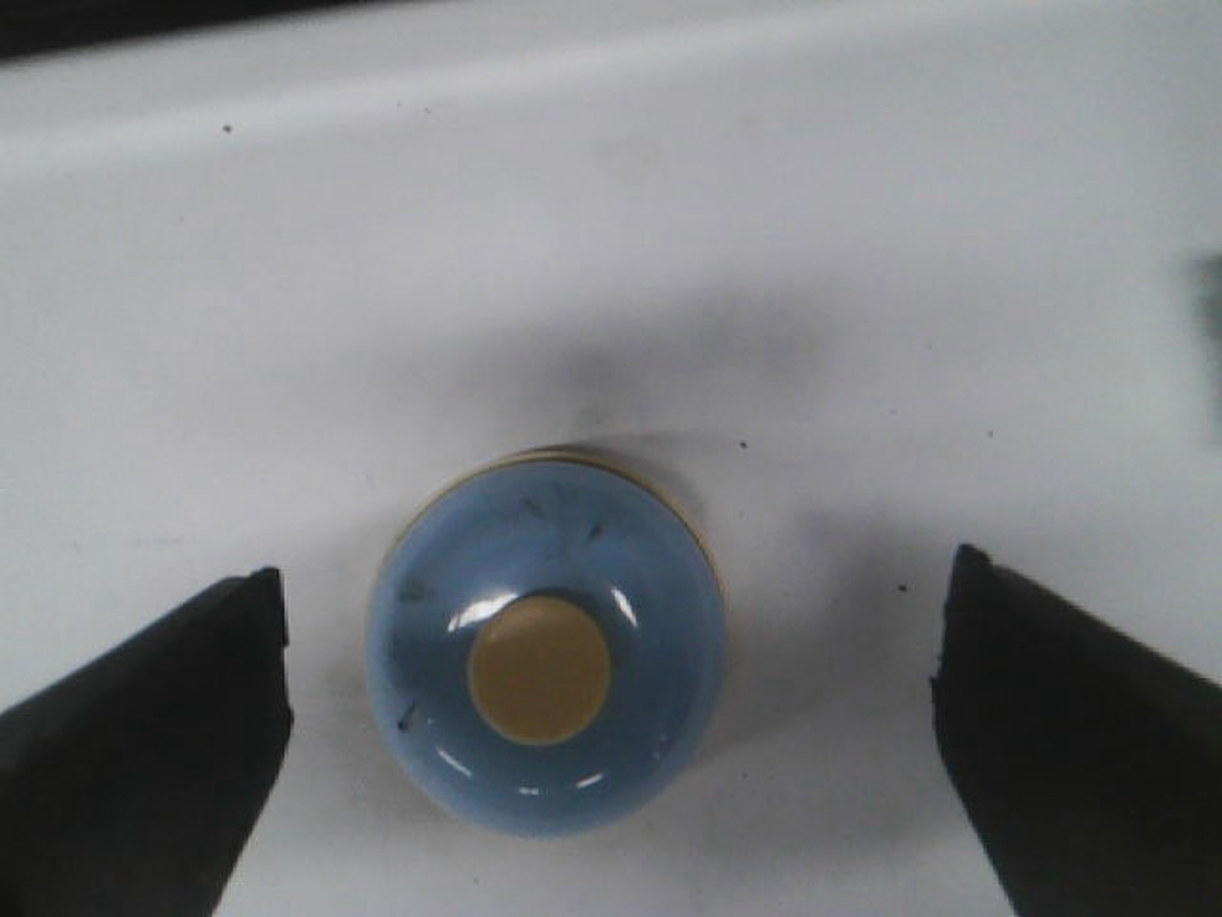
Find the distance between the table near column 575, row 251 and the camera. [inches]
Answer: 7.1
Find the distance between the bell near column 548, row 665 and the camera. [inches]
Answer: 5.3
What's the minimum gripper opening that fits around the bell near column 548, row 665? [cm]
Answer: 5.6
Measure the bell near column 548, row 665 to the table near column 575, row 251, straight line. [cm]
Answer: 8.2
